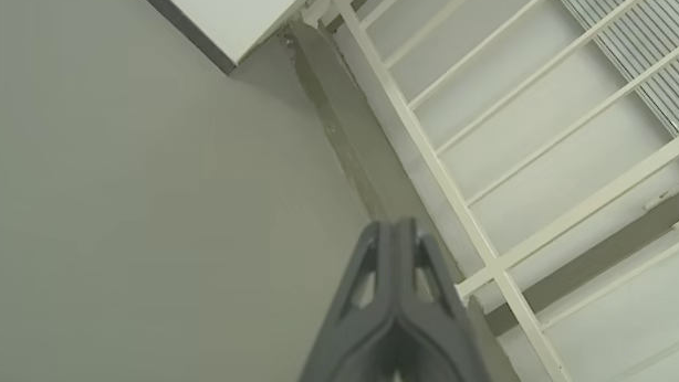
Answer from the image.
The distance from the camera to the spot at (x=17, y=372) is 635 millimeters.
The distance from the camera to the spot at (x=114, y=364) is 713 millimeters.
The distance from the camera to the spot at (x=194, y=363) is 788 millimeters.
